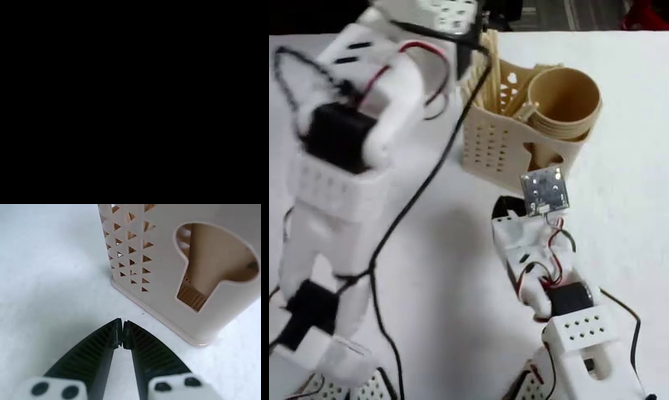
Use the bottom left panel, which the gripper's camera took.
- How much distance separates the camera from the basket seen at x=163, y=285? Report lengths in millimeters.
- 163 millimeters.
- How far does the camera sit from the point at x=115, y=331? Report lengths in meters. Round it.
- 0.12 meters.
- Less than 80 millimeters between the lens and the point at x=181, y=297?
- No.
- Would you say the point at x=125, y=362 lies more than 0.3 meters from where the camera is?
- No.
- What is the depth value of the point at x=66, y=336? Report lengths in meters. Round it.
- 0.21 meters.
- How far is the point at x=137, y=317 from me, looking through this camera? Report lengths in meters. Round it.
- 0.22 meters.
